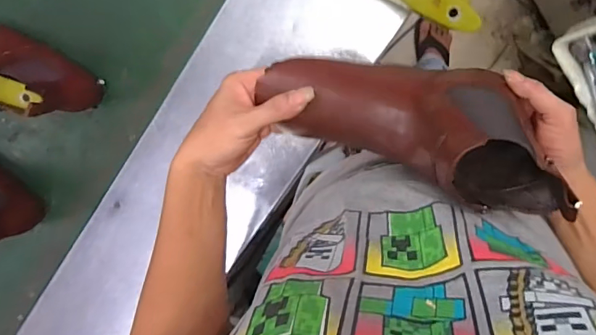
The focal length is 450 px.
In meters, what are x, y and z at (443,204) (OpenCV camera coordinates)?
(0.125, 0.031, 0.376)

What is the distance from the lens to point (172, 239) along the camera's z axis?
46.7cm

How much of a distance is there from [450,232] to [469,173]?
0.073m

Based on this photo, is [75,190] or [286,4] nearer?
[286,4]

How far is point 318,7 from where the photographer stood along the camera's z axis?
0.641 m

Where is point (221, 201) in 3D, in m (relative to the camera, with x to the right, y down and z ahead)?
(-0.077, 0.033, 0.487)

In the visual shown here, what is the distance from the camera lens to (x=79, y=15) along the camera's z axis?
2.495 ft

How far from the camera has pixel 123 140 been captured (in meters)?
0.810

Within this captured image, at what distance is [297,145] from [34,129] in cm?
49.2

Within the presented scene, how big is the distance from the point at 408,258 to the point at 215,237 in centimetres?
21.5

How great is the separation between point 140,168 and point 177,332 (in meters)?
0.373

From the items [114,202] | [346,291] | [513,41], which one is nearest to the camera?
[346,291]

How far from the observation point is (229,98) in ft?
1.474

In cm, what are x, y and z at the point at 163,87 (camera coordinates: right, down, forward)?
(-22.1, -13.5, 76.4)

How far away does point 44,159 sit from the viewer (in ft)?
2.834

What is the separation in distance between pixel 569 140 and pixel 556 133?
15 mm

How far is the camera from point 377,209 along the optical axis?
0.404 m

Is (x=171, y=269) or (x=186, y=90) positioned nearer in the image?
(x=171, y=269)

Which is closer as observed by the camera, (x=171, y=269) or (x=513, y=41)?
(x=171, y=269)

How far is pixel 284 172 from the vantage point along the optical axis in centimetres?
71.9

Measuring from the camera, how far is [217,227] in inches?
19.18

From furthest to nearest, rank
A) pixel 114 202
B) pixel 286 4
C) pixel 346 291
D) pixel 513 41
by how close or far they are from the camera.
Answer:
pixel 513 41, pixel 114 202, pixel 286 4, pixel 346 291

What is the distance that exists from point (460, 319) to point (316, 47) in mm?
470
